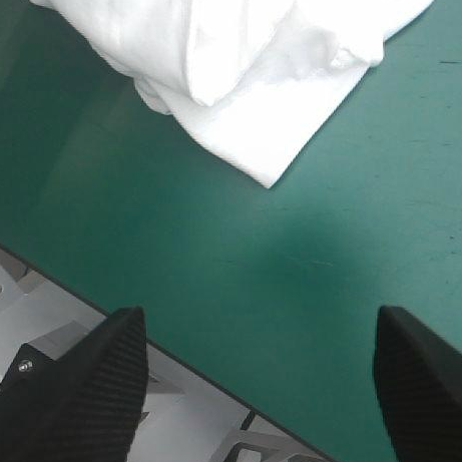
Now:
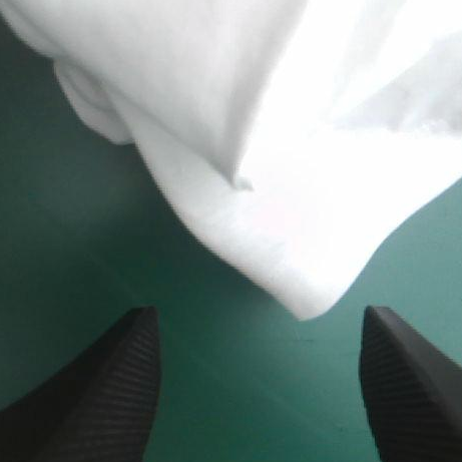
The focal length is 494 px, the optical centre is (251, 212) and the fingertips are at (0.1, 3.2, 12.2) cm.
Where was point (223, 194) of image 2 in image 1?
[205, 118]
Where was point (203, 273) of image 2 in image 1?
[214, 172]
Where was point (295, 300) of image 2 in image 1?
[259, 175]
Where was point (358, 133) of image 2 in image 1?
[278, 85]
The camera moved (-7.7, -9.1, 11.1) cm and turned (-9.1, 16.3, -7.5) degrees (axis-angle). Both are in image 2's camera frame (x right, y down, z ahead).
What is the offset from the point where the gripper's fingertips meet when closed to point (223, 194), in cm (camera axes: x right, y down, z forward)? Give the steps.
Same point in image 1: (205, 118)
Lens distortion: small
Without the rotation = (205, 118) rotated by (9.1, -16.3, 7.5) degrees = (70, 8)
Disparity in y = 8 − 194 = -186 px
Pixels from centre = 8 − 212 = -204 px
Depth = (focal length × move down − pixels from centre × move ahead) / disparity = (494 × (-9.1) − (-204) × 11.1) / (-186) = (-4495.4 − (-2264.4)) / (-186) = -2231 / (-186) = 12.0 cm
Right of the camera = (x − centre x) × depth / focal length = (223 − 251) × 12.0 / 494 = -0.7 cm
Down from the camera = (y − centre y) × depth / focal length = (194 − 212) × 12.0 / 494 = -0.4 cm
Offset = (right, down, depth) − fingertips = (-0.7, -0.4, 12.0) − (0.1, 3.2, 12.2) = (-0.8, -3.6, -0.2) cm
Between the fingers? no
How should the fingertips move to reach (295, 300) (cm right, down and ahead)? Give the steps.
Same point in image 1: (259, 175)
Lens distortion: small
Without the rotation = (259, 175) rotated by (9.1, -16.3, 7.5) degrees = (124, 83)
Disparity in y = 83 − 300 = -217 px
Pixels from centre = 83 − 212 = -129 px
Depth = (focal length × move down − pixels from centre × move ahead) / disparity = (494 × (-9.1) − (-129) × 11.1) / (-217) = (-4495.4 − (-1431.9)) / (-217) = -3063.5 / (-217) = 14.1 cm
Right of the camera = (x − centre x) × depth / focal length = (295 − 251) × 14.1 / 494 = 1.3 cm
Down from the camera = (y − centre y) × depth / focal length = (300 − 212) × 14.1 / 494 = 2.5 cm
Offset = (right, down, depth) − fingertips = (1.3, 2.5, 14.1) − (0.1, 3.2, 12.2) = (1.2, -0.7, 1.9) cm
Between the fingers? no
